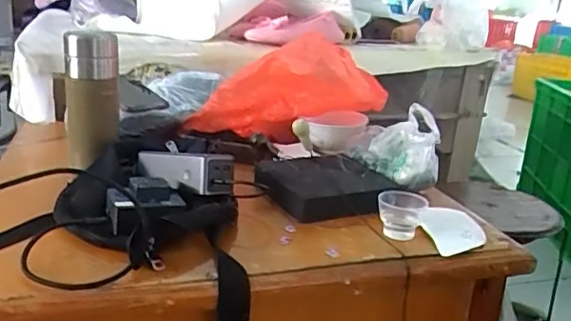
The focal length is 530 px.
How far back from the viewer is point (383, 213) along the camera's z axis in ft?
2.04

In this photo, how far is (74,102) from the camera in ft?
2.39

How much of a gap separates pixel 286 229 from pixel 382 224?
11.1 cm

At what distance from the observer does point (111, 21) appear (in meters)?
1.18

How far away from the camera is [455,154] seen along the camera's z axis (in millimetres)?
1371

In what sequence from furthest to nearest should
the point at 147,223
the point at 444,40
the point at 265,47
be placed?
the point at 444,40, the point at 265,47, the point at 147,223

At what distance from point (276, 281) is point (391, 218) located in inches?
6.65

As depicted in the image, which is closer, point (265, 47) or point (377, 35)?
point (265, 47)

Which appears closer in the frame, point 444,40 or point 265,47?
point 265,47

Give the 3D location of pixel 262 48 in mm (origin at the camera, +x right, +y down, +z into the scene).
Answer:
(-46, -221, 1054)

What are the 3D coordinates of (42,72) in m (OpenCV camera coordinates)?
(-0.438, -0.158, 0.963)

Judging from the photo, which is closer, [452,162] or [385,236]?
[385,236]

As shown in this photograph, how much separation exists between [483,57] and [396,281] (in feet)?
2.95

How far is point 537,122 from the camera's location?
7.109 ft

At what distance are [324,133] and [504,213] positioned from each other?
1.488 feet

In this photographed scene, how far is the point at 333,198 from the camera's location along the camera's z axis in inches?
25.20

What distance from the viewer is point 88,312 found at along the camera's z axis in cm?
47.4

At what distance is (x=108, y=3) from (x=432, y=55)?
2.685 ft

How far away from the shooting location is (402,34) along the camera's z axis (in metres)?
1.41

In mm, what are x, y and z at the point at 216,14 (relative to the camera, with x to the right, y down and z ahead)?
(-147, -311, 1144)

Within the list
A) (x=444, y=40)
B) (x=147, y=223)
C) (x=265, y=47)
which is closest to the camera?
(x=147, y=223)

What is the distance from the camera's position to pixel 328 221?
2.118 feet

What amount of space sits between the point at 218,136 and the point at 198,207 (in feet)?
0.89
